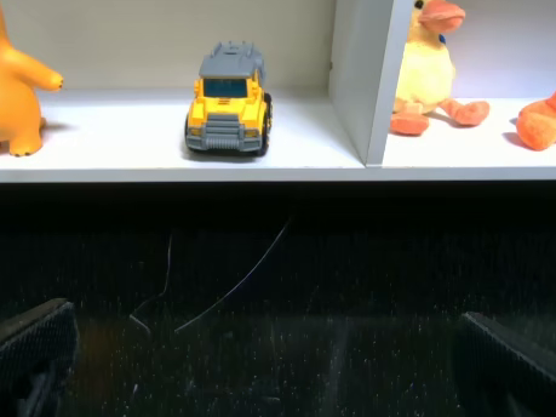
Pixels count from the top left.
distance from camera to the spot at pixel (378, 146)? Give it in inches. ~11.6 inches
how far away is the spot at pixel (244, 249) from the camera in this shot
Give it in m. ~0.359 meters
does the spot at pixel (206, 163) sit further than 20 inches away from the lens no
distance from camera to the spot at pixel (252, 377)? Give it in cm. ~25.0 centimeters
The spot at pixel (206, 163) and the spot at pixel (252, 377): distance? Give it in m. ~0.155 meters
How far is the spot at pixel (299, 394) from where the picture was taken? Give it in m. ~0.243 meters
